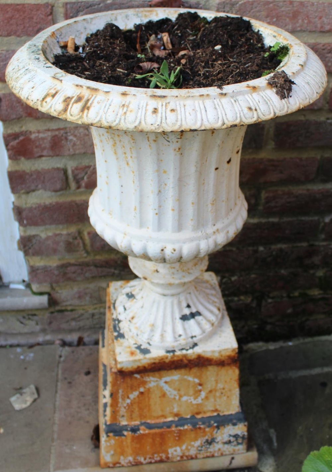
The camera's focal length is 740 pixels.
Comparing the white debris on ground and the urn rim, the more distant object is the white debris on ground.
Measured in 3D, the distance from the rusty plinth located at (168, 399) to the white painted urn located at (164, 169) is 0.5 m.
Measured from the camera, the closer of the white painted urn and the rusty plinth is the white painted urn.
